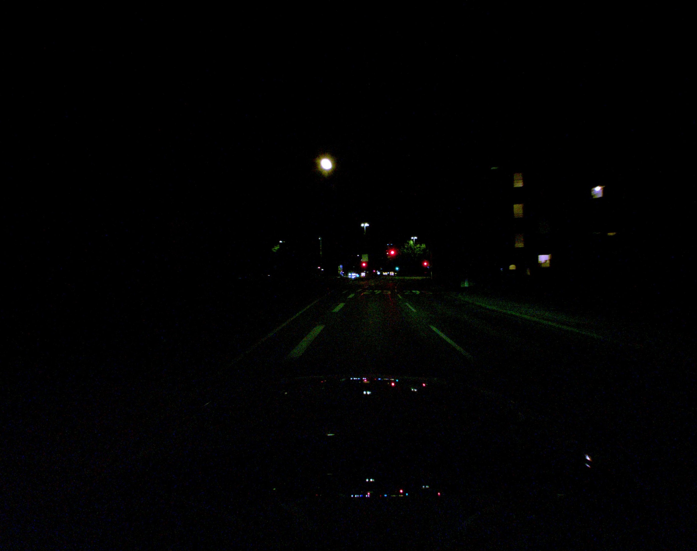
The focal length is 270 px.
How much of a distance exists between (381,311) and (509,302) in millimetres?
5973

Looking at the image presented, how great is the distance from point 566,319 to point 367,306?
23.2ft

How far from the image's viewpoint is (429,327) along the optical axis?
7345 mm

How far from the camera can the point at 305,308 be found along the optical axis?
1173cm

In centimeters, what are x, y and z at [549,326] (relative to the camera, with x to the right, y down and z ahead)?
(558, 139, 734)

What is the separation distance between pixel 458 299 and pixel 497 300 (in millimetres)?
2446

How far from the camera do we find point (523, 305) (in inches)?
431

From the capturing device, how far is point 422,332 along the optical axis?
22.2 feet

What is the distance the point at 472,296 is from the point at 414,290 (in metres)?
9.18

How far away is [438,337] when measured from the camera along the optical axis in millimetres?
6311

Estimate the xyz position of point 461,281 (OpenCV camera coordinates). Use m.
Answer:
(10.81, 0.55, 25.35)

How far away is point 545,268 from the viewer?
23975 millimetres

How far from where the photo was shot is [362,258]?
209 feet

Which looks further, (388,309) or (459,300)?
(459,300)

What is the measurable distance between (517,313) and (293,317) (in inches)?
303

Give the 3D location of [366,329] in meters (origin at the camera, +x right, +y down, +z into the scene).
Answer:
(0.49, 1.45, 7.32)

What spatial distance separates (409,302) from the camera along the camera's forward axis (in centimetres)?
1406

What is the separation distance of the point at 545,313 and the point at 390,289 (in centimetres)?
1680

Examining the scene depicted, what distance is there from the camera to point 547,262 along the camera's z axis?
2423 centimetres
